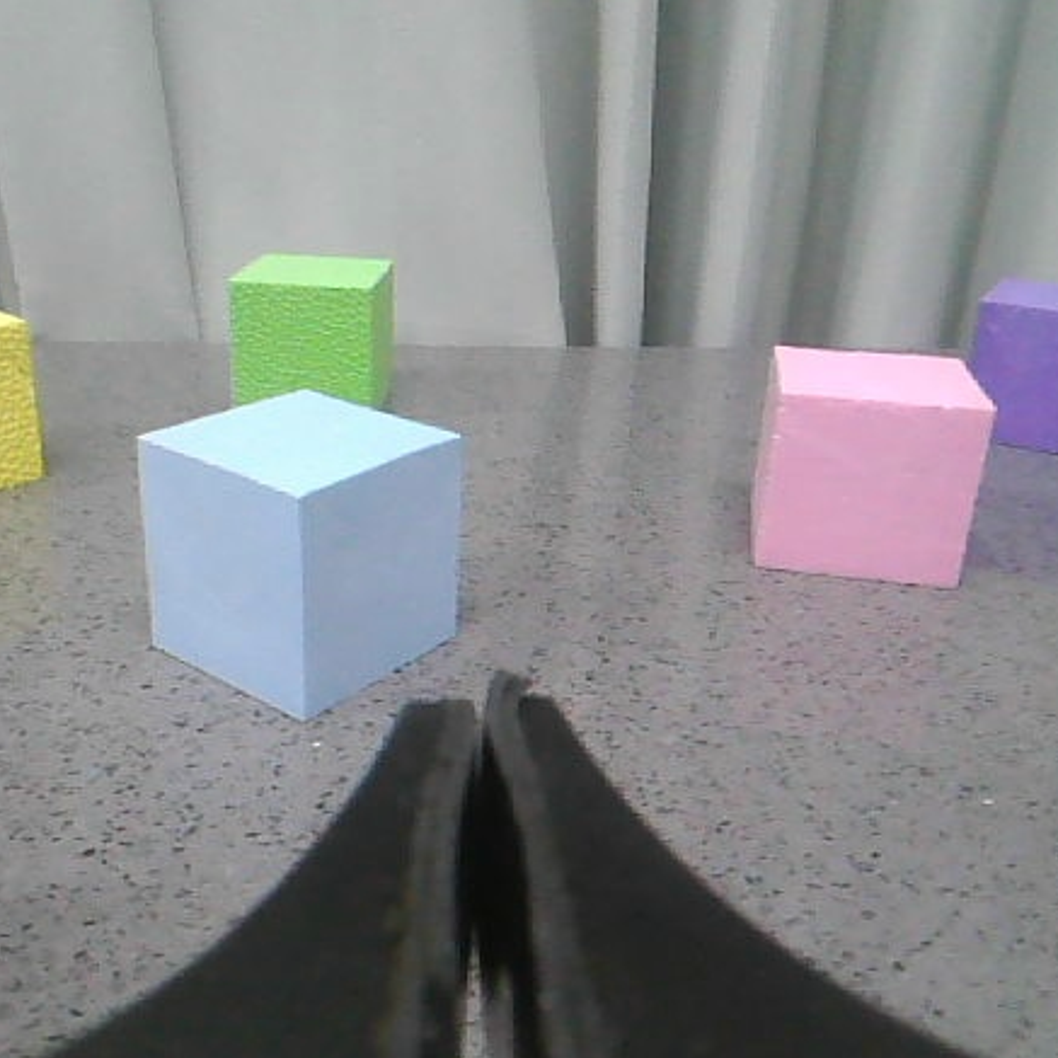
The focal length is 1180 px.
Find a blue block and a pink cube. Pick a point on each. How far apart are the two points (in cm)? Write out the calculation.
Blue block: pixel (299, 512), depth ≈ 27.2 cm
Pink cube: pixel (875, 439), depth ≈ 36.2 cm
Difference across the image ≈ 16.3 cm
Depth difference = 36.2 − 27.2 = 9.0 cm
Distance = √(difference across the image² + depth difference²) = √(16.3² + 9.0²) = 18.6 cm
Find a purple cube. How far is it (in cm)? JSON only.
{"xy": [1051, 354], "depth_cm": 48.9}
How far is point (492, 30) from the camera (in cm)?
58.7
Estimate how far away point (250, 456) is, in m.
0.294
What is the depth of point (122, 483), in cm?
43.8
